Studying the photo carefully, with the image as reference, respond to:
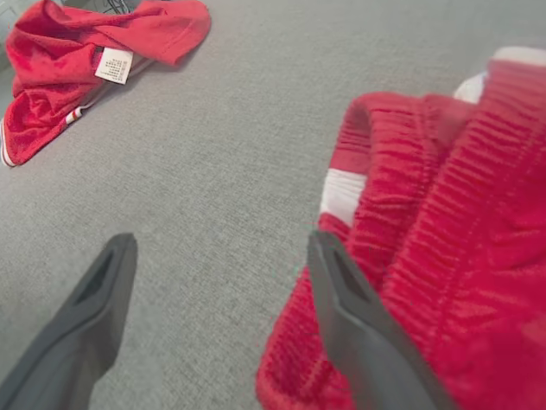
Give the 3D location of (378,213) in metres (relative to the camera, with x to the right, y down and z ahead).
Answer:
(0.027, 0.002, 0.115)

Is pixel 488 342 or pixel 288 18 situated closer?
pixel 488 342

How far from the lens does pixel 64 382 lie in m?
0.06

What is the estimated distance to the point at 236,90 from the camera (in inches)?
10.77

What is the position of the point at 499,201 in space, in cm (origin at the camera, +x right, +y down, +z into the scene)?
(5.5, -0.1, 11.1)

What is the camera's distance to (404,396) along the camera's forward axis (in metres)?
0.07

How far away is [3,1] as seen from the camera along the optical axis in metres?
2.30

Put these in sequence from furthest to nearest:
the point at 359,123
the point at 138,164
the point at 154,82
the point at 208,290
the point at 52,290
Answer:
the point at 154,82 > the point at 138,164 > the point at 52,290 > the point at 208,290 > the point at 359,123

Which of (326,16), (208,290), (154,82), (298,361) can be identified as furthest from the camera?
(154,82)

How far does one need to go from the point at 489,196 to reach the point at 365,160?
0.131 ft

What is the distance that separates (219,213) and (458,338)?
121 millimetres

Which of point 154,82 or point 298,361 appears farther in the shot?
point 154,82

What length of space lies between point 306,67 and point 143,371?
0.19m

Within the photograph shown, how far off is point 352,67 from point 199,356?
0.17 metres

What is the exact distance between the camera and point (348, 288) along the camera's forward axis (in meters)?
0.09

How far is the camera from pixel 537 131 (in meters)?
0.11

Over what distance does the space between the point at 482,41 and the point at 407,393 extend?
0.643ft

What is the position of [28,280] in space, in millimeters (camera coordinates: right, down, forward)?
(-150, 46, 242)

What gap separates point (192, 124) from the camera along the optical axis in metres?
0.27

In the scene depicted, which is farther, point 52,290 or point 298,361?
point 52,290

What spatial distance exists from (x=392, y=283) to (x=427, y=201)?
2.2 cm

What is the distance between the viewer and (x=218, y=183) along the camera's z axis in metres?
0.22

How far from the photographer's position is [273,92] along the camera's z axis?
0.25 m
